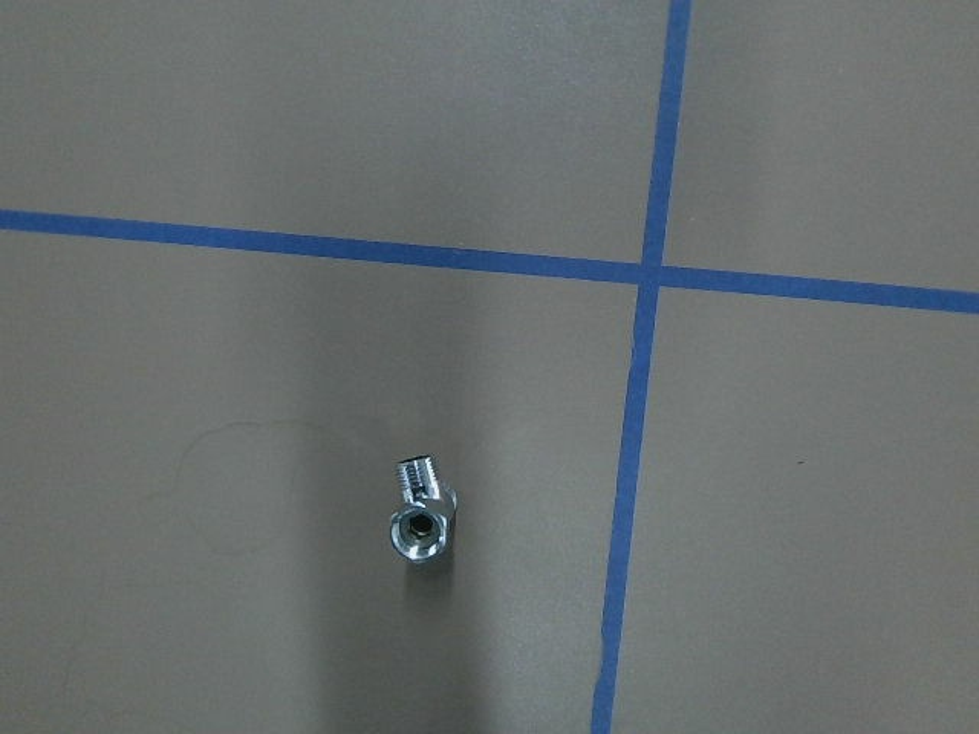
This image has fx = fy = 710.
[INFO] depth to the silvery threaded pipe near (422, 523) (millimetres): 323
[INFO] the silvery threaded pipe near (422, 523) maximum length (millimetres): 48
